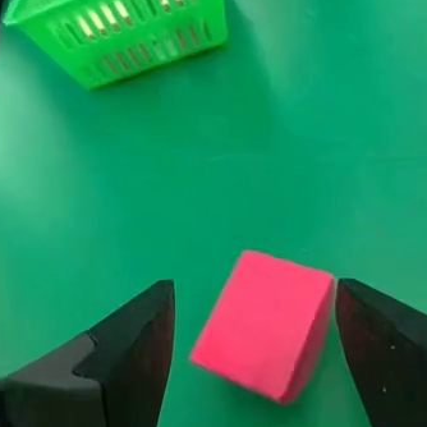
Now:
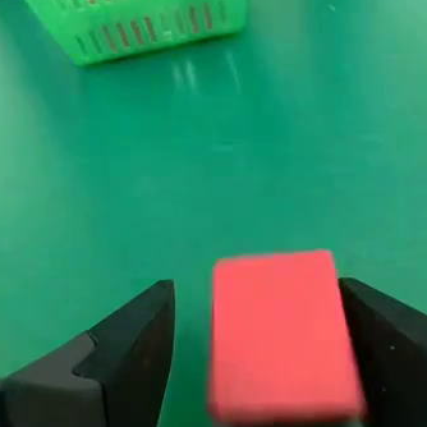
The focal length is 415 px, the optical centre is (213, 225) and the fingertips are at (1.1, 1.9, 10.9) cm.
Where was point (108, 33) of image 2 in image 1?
[109, 62]
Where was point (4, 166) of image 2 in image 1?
[40, 184]
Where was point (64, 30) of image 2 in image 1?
[72, 63]
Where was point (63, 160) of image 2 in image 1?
[86, 177]
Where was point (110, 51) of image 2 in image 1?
[113, 76]
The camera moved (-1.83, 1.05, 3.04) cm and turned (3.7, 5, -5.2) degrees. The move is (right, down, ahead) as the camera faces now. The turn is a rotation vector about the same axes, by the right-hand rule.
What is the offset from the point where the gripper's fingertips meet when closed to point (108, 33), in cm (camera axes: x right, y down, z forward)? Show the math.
Match in image 1: (109, 62)
Lens distortion: small
Without the rotation = (109, 62) rotated by (-3.7, -5, 5.2) degrees = (87, 78)
Parallax in y = 78 - 33 = 45 px
Pixels from centre = 78 - 225 = -147 px
Depth = (focal length × move down - pixels from centre × move ahead) / parallax = (415 × 1.05 - (-147) × 3.04) / 45 = (435.75 - (-446.88)) / 45 = 882.63 / 45 = 19.6 cm
Right of the camera = (x - centre x) × depth / focal length = (108 - 213) × 19.6 / 415 = -5.0 cm
Down from the camera = (y - centre y) × depth / focal length = (33 - 225) × 19.6 / 415 = -9.1 cm
Offset = (right, down, depth) - fingertips = (-5.0, -9.1, 19.6) - (1.1, 1.9, 10.9) = (-6.1, -11.0, 8.7) cm
Between the fingers? no
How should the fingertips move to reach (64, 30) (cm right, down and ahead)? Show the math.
Match in image 1: (72, 63)
Lens distortion: small
Without the rotation = (72, 63) rotated by (-3.7, -5, 5.2) degrees = (49, 75)
Parallax in y = 75 - 30 = 45 px
Pixels from centre = 75 - 225 = -150 px
Depth = (focal length × move down - pixels from centre × move ahead) / parallax = (415 × 1.05 - (-150) × 3.04) / 45 = (435.75 - (-456)) / 45 = 891.75 / 45 = 19.8 cm
Right of the camera = (x - centre x) × depth / focal length = (64 - 213) × 19.8 / 415 = -7.1 cm
Down from the camera = (y - centre y) × depth / focal length = (30 - 225) × 19.8 / 415 = -9.3 cm
Offset = (right, down, depth) - fingertips = (-7.1, -9.3, 19.8) - (1.1, 1.9, 10.9) = (-8.2, -11.2, 8.9) cm
Between the fingers? no
